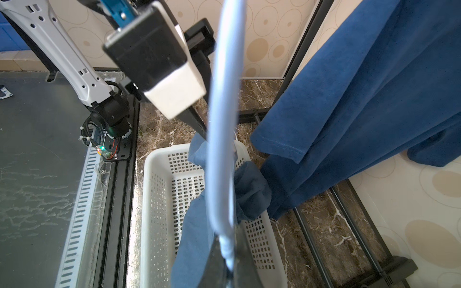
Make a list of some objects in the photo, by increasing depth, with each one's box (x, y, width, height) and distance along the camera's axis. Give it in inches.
1. blue cloth: [251, 0, 210, 218]; 7.4 in
2. black metal rack: [6, 0, 411, 288]; 14.1 in
3. blue cloth: [171, 134, 101, 154]; 15.5 in
4. white plastic basket: [140, 141, 147, 147]; 18.6 in

